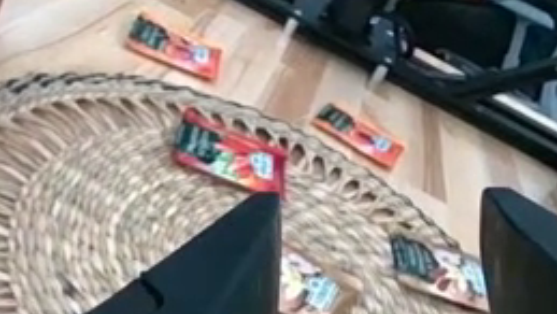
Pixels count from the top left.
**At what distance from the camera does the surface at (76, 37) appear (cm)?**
~51.1 centimetres.

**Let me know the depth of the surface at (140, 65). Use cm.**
~52.2 centimetres.

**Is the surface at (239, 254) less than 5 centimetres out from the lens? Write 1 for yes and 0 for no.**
0

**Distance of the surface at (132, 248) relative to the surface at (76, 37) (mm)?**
~220 millimetres.

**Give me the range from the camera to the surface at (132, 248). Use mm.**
~352 millimetres.

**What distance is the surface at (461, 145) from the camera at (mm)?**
~677 millimetres.

